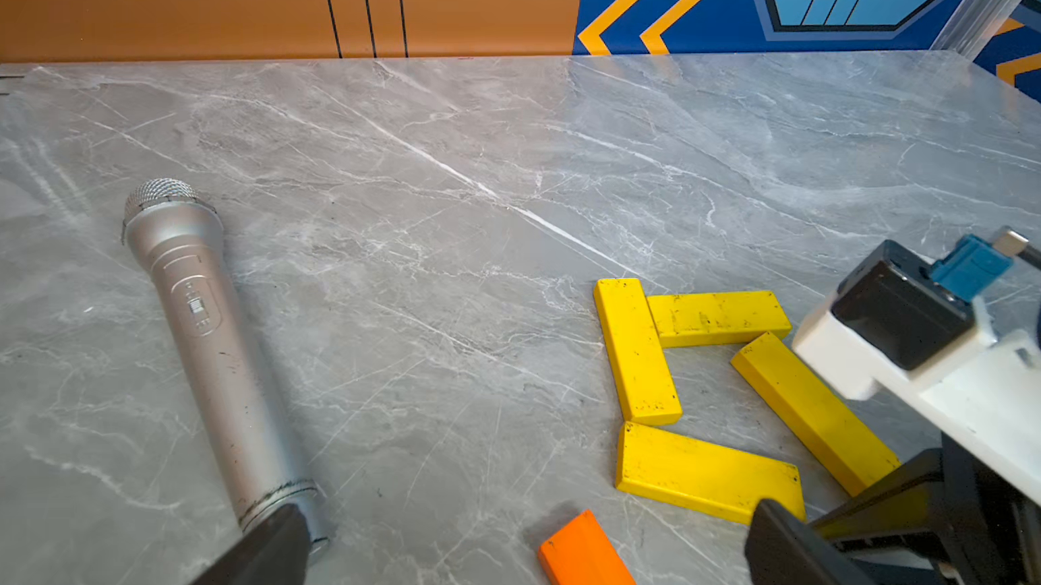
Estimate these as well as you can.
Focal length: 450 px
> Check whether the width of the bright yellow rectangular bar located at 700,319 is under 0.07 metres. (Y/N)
Y.
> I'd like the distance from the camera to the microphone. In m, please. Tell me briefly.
About 0.259 metres from the camera.
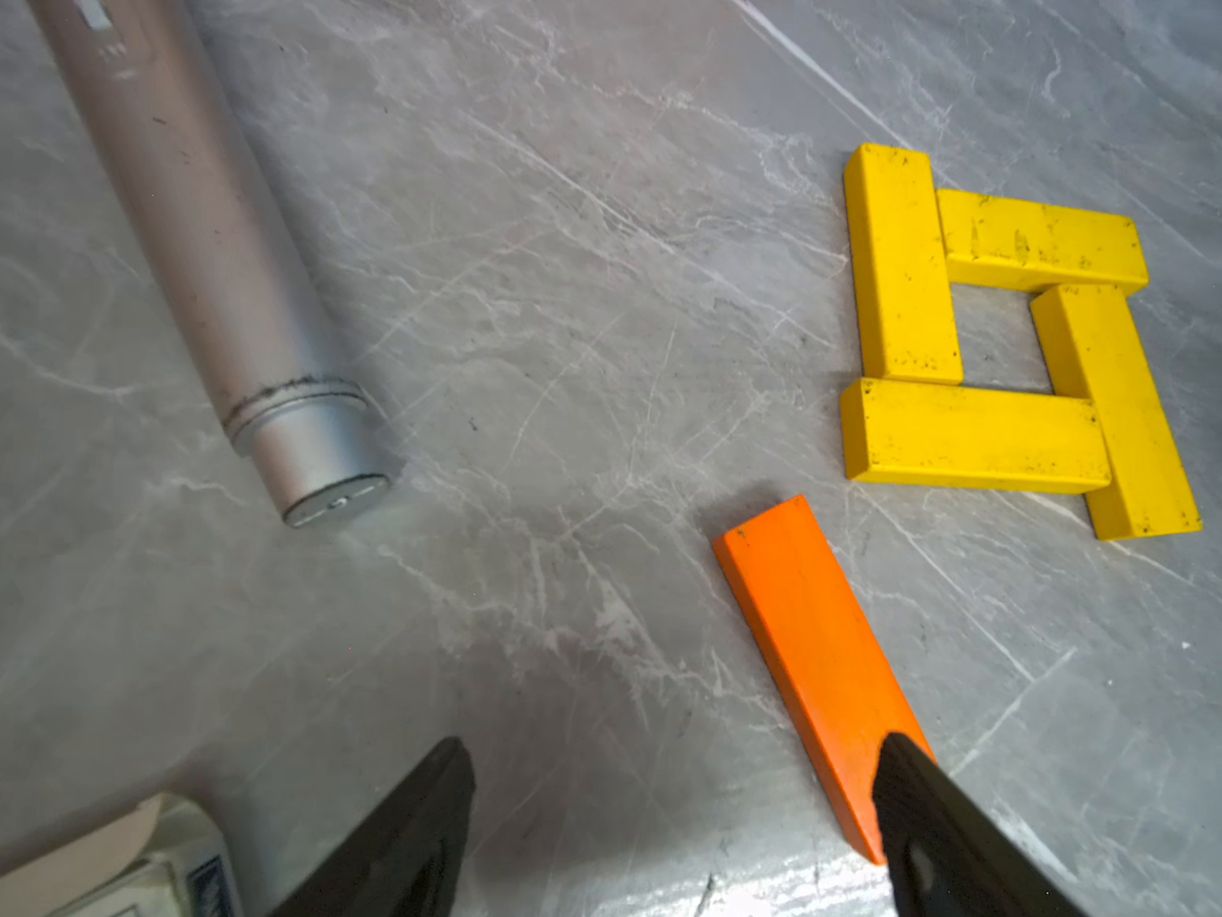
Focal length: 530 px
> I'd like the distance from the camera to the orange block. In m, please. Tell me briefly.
About 0.153 metres from the camera.
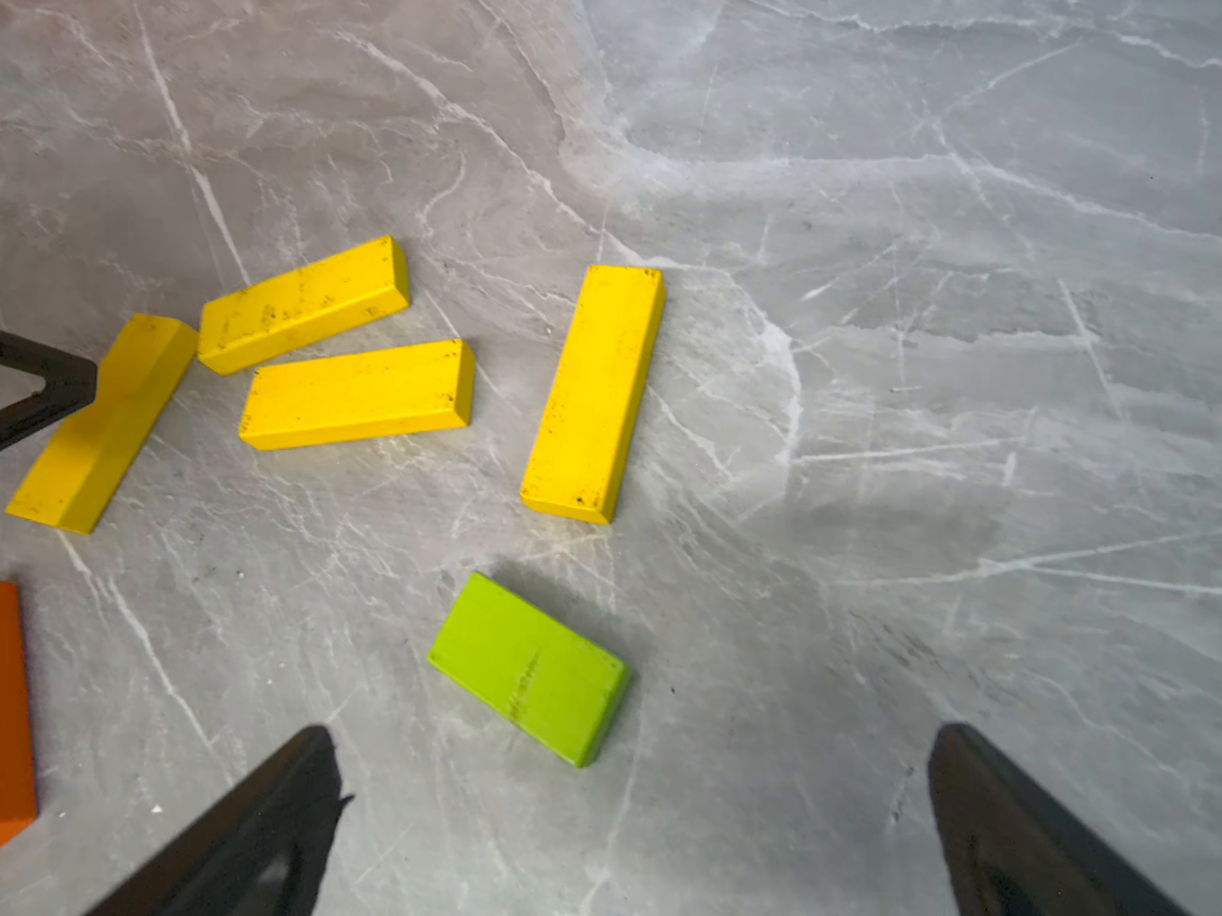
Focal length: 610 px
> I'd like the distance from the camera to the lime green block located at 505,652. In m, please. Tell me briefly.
About 0.183 metres from the camera.
